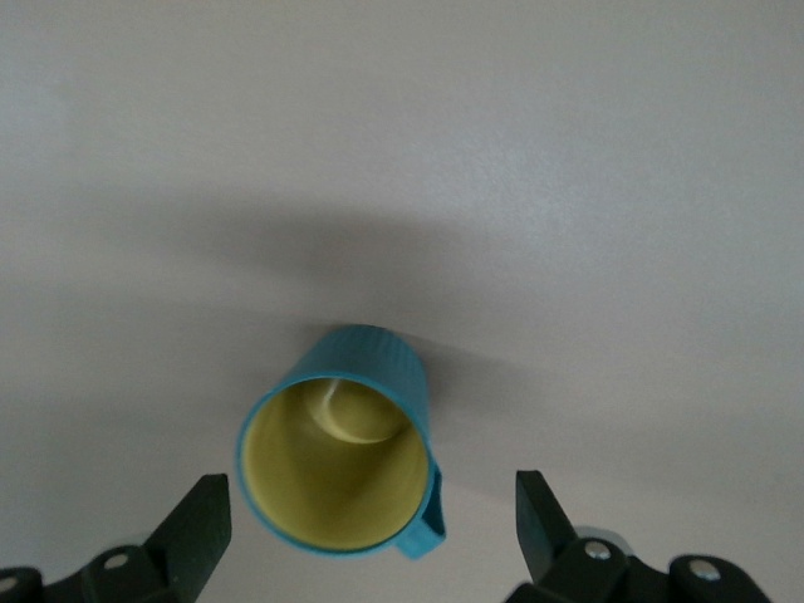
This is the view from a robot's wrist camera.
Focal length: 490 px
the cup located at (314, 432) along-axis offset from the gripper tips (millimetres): 108
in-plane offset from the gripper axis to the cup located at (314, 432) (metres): 0.039 to the left and 0.026 down
